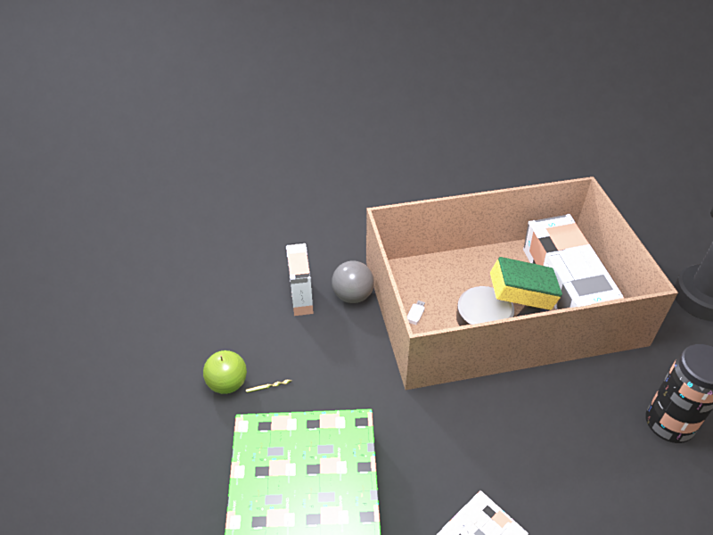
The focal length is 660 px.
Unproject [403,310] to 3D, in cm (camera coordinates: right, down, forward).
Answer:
(6.3, 5.8, 88.8)

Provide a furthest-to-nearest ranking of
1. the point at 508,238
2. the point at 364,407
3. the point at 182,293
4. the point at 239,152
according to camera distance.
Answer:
1. the point at 239,152
2. the point at 508,238
3. the point at 182,293
4. the point at 364,407

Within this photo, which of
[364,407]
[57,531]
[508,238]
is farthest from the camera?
[508,238]

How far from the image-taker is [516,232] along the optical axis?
1135 mm

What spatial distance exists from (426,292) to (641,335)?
325mm

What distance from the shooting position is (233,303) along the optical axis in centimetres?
105.6

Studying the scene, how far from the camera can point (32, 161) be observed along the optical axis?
131.5 centimetres

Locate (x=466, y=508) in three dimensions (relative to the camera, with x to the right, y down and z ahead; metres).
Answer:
(0.132, 0.288, 0.793)

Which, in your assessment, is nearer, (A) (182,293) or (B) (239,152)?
(A) (182,293)

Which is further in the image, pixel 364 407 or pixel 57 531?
pixel 364 407

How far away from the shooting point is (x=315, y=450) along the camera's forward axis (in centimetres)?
81.2

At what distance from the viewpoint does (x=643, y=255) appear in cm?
96.9

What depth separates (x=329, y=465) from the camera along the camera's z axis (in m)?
0.798

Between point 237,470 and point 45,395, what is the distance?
33.7cm

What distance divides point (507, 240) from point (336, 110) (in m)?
0.516

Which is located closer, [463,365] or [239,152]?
[463,365]

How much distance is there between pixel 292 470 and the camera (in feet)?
2.605

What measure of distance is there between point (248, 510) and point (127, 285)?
47.8 centimetres

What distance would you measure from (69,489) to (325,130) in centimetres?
84.2

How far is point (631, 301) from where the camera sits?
90.2cm

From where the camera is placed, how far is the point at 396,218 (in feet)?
3.459

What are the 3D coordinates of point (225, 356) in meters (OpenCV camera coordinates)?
(-0.182, 0.123, 0.917)
